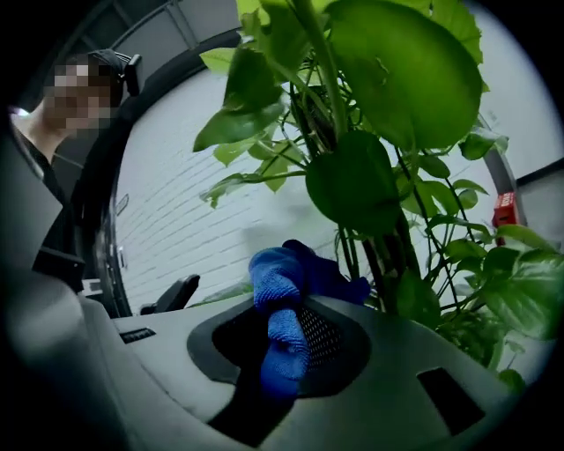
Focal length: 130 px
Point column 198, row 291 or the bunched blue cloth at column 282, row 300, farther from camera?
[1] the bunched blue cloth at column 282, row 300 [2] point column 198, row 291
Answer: 2
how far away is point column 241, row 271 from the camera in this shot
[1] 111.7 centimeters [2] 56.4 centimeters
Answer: 2
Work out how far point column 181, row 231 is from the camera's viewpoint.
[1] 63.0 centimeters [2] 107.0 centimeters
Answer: 1
